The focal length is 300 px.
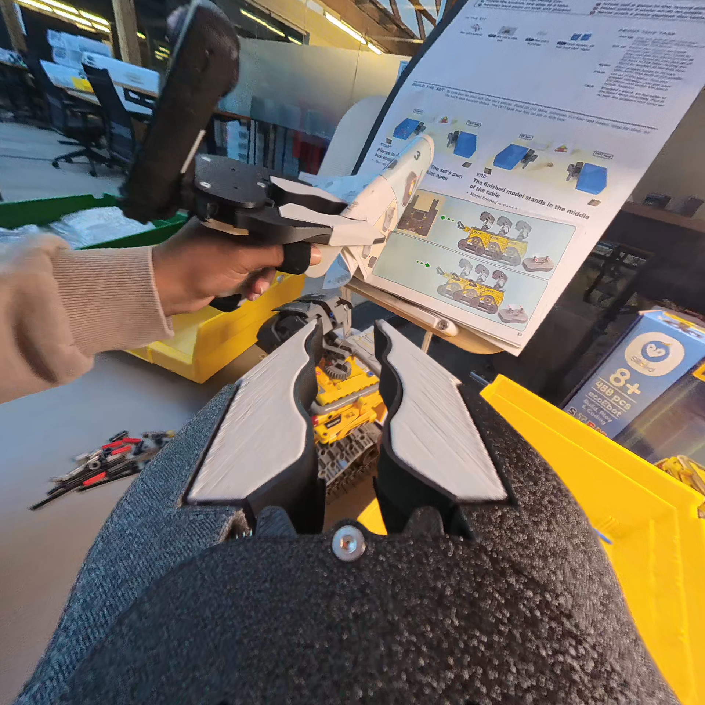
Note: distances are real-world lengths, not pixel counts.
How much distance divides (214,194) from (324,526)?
29.5 cm

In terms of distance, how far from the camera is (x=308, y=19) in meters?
3.882

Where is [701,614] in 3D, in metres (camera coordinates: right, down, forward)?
(0.246, 0.185, 0.209)

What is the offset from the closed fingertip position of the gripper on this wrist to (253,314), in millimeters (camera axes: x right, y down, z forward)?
(-146, -42, 285)

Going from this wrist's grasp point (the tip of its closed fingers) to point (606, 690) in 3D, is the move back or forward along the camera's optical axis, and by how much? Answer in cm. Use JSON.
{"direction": "back", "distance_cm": 11.5}

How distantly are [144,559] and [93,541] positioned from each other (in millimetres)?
284

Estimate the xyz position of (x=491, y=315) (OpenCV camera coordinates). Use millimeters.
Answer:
(147, -39, 312)

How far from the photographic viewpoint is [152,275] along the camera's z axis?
22.0cm

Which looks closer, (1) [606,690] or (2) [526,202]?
(1) [606,690]

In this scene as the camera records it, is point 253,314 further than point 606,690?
Yes

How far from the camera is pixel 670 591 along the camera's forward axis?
0.787ft

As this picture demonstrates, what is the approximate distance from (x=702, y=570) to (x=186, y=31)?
0.489 meters

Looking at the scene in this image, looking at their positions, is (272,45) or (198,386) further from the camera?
(272,45)

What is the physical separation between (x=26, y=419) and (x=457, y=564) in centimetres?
44.6

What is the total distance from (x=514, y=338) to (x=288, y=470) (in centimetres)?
30.0

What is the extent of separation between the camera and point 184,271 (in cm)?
22.6

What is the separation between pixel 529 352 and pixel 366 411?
2293 mm

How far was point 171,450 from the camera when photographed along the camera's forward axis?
73 mm

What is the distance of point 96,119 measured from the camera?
3345 millimetres

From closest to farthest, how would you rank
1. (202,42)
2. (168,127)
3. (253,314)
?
(202,42), (168,127), (253,314)

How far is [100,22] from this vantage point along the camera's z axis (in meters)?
4.293

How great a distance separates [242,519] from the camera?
6.0 cm

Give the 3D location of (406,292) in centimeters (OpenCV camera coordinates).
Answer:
(6.4, -7.1, 35.0)

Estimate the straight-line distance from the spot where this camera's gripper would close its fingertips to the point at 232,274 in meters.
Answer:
0.136

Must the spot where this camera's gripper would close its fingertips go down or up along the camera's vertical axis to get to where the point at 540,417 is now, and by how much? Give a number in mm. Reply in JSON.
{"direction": "down", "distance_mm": 94}

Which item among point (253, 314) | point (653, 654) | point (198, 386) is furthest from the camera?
point (253, 314)

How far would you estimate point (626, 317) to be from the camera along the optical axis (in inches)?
61.92
